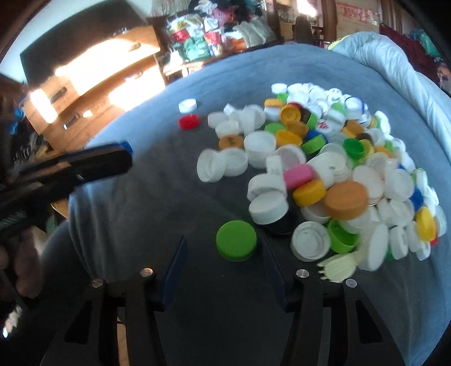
Does a 12 mm opening suffice to grasp the green cap seen at 236,240 across its width? Format: JSON
=> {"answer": false}
Depth of the green cap seen at 236,240 from the viewer? Use millimetres. Format: JSON
=> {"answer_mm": 118}
Estimate, in the real 3D scene, the distance from the green cap seen at 236,240 to the cream plastic fork seen at 337,267. Use millimetres. Format: JSON
=> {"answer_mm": 81}
Estimate the camera's range to the cream plastic fork seen at 337,267. Use millimetres. Format: JSON
=> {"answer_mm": 99}
